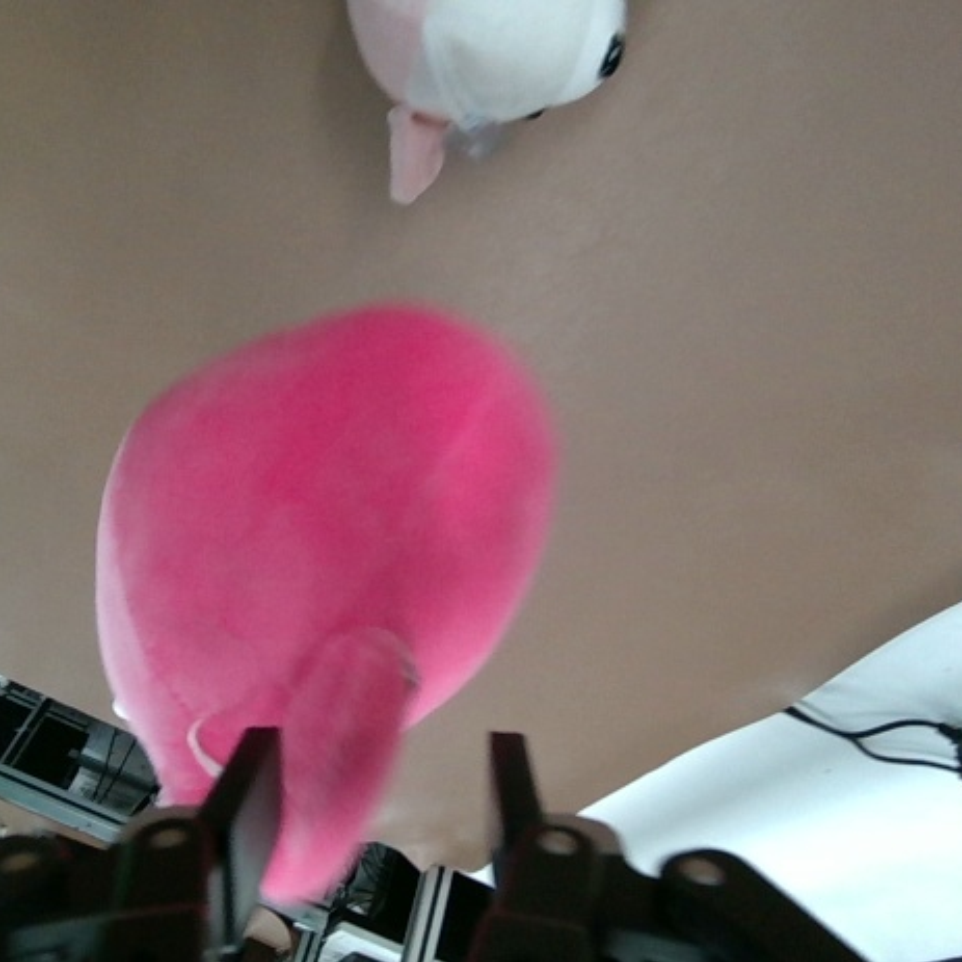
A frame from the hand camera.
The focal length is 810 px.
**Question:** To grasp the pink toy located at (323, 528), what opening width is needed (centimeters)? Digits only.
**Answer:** 12

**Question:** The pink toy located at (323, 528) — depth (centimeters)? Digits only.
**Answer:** 21

